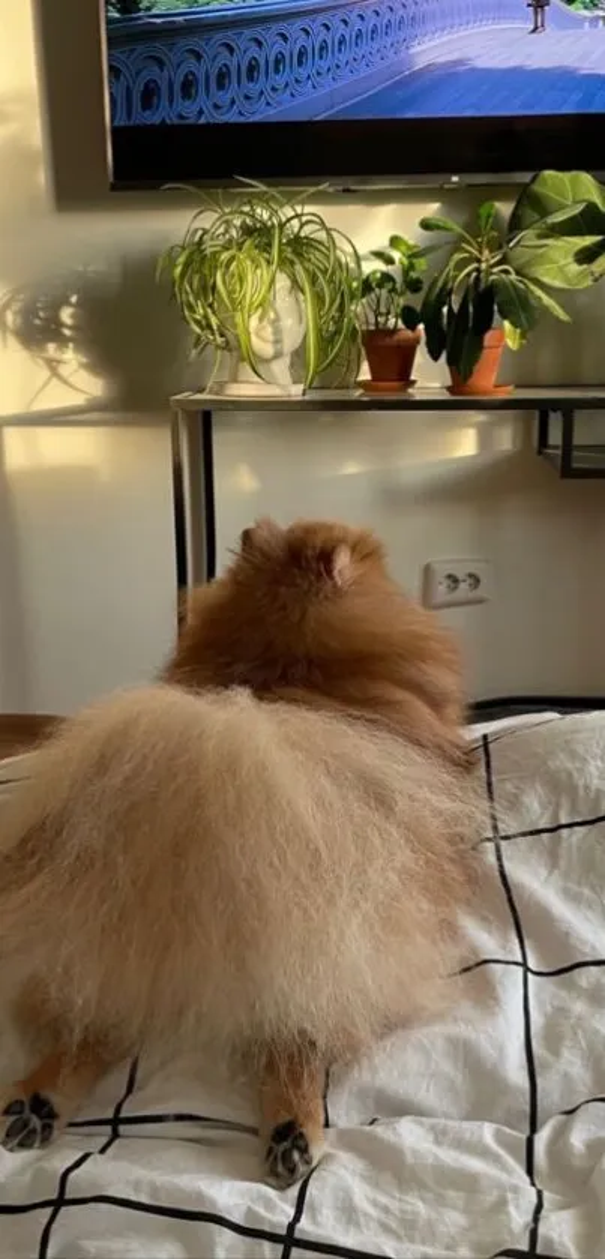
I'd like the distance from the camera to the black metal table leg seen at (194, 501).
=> 3.14 m
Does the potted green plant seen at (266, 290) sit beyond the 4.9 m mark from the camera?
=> No
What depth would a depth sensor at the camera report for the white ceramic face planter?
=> 2.92 m
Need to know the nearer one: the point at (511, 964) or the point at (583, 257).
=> The point at (511, 964)
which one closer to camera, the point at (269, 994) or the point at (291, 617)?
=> The point at (269, 994)
